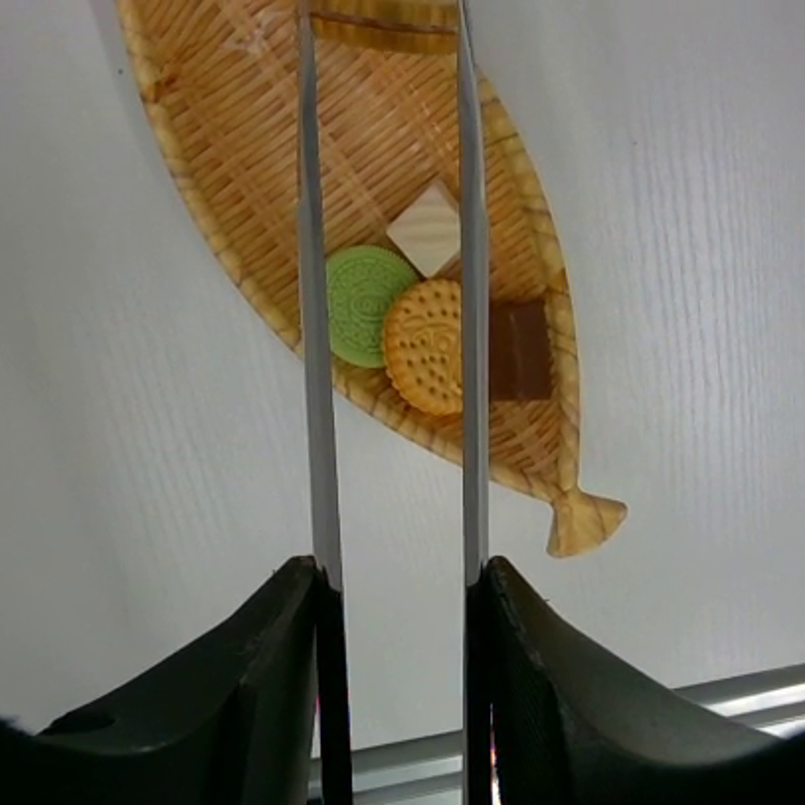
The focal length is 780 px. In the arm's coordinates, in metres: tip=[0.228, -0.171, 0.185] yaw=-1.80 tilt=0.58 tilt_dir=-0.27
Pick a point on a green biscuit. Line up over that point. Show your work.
Green biscuit: pixel (368, 277)
Going straight down, the gripper lands at: (392, 421)
Offset right in the image ≈ -0.009 m
Offset up in the image ≈ 0.050 m
Image right, in the arm's axes = (cos(yaw), sin(yaw)) = (cos(-1.80), sin(-1.80)) = (-0.227, -0.974)
Image up, in the arm's axes = (-sin(yaw), cos(yaw)) = (0.974, -0.227)
Move = offset right × image right + offset up × image up = -0.009 × (-0.227, -0.974) + 0.050 × (0.974, -0.227) = (0.051, -0.003) m
Target = tip + move = (0.228, -0.171) + (0.051, -0.003) = (0.279, -0.174) m
Distance to move = √(0.051² + (-0.003)²) = 0.051 m
Lined up to begin with (within 0.02 m)? 0.051 ≥ 0.02, so no
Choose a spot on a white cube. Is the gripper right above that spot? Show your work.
White cube: pixel (426, 228)
Going straight down, the gripper lands at: (392, 421)
Offset right in the image ≈ 0.012 m
Offset up in the image ≈ 0.067 m
Image right, in the arm's axes = (cos(yaw), sin(yaw)) = (cos(-1.80), sin(-1.80)) = (-0.227, -0.974)
Image up, in the arm's axes = (-sin(yaw), cos(yaw)) = (0.974, -0.227)
Move = offset right × image right + offset up × image up = 0.012 × (-0.227, -0.974) + 0.067 × (0.974, -0.227) = (0.063, -0.027) m
Target = tip + move = (0.228, -0.171) + (0.063, -0.027) = (0.291, -0.198) m
Distance to move = √(0.063² + (-0.027)²) = 0.069 m
Lined up (within 0.02 m)? 0.069 ≥ 0.02, so no
